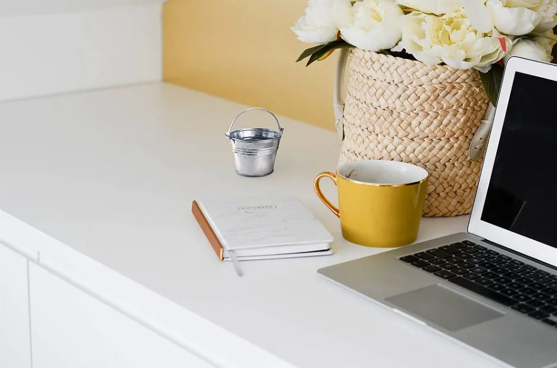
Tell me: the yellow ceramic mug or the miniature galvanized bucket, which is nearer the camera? the yellow ceramic mug
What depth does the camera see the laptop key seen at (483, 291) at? 112 centimeters
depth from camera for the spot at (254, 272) 117 centimeters
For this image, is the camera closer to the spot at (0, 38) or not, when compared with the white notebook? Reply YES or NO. NO
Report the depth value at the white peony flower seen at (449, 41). 122 centimeters
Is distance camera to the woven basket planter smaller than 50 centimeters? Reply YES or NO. NO
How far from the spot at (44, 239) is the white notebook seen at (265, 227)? 25 centimeters
